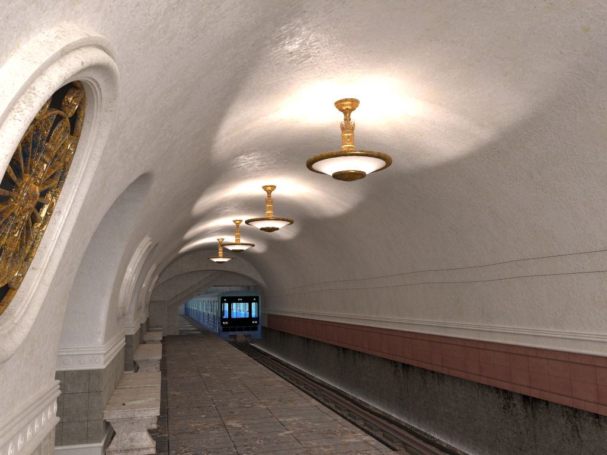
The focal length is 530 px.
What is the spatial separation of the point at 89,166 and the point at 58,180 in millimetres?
202

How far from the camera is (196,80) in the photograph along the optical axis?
142 inches

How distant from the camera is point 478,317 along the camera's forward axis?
851 cm

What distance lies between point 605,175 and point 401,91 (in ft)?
7.54

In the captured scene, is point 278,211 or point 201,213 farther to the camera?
point 278,211

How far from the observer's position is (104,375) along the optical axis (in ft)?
19.3

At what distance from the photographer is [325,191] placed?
10606 millimetres

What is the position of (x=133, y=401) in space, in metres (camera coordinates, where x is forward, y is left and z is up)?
(6.25, 2.02, -2.07)

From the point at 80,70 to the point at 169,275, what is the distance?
23280 mm

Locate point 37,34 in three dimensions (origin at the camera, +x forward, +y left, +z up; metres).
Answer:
(1.46, 0.74, 0.54)

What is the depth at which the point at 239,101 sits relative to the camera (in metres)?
5.02

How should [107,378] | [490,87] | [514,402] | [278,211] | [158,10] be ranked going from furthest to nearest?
[278,211]
[514,402]
[107,378]
[490,87]
[158,10]

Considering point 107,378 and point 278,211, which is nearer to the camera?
point 107,378

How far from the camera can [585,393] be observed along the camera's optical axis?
6352 millimetres

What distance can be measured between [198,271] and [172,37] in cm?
2305

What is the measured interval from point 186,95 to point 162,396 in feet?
23.5

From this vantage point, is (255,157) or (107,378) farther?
(255,157)

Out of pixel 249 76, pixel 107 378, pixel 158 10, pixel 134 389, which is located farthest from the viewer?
pixel 134 389

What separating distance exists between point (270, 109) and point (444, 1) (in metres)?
2.34

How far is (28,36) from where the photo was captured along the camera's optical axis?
55.6 inches

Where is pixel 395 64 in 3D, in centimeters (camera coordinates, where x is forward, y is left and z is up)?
(526, -92, 163)

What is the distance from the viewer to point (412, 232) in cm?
965

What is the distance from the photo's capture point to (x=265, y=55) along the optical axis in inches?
166
